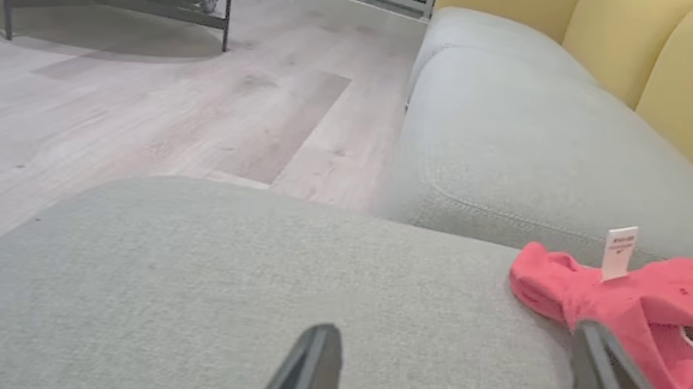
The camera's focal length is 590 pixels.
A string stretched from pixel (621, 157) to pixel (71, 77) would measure 1398 millimeters.
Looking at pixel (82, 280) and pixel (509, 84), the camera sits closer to pixel (82, 280).
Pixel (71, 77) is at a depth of 1664 millimeters.
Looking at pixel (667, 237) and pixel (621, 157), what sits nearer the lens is pixel (667, 237).
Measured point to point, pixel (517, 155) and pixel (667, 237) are 211 millimeters apart.
